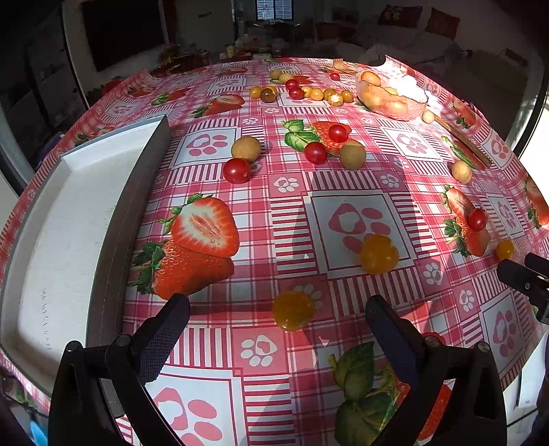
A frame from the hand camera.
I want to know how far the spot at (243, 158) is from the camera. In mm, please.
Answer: 173mm
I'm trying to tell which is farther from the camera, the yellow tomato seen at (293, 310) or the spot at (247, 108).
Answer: The spot at (247, 108)
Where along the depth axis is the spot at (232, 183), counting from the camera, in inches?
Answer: 6.6in
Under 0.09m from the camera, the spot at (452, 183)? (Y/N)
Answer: N
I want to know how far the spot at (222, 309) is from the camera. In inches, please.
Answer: 4.6in
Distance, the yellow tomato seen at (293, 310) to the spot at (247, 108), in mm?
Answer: 272mm
